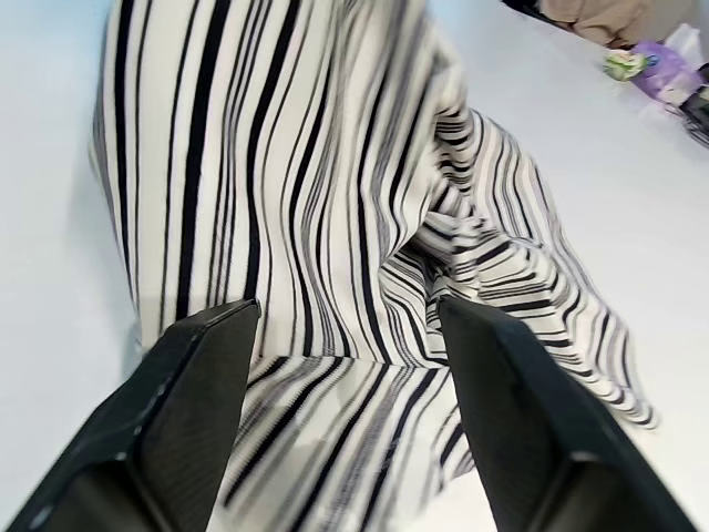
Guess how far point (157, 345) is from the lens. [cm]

Around 7 cm.

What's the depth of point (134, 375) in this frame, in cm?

It's roughly 6 cm from the lens.

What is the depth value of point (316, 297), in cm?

About 12 cm from the camera.

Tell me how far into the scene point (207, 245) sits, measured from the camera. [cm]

About 11 cm from the camera.

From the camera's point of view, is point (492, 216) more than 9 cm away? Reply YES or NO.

YES

